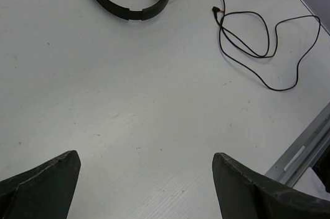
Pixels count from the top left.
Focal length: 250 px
### Given the gripper's current pointing direction, how far ahead of the fingertips is the headphones seen at (119,10)?
30.0 cm or so.

### Sideways distance, fingertips to the headphones seen at (119,10)?
Roughly 4.9 cm to the left.

